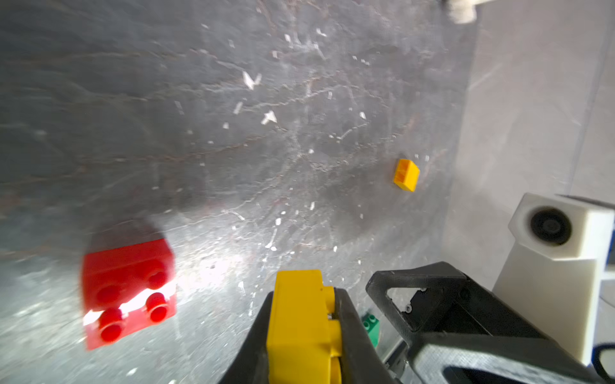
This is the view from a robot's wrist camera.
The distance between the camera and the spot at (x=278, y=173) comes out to 15.8 centimetres.
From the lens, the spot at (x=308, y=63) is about 15.9 centimetres away.
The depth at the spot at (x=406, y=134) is 29.3 centimetres.
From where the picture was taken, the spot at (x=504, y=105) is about 46.8 centimetres away.
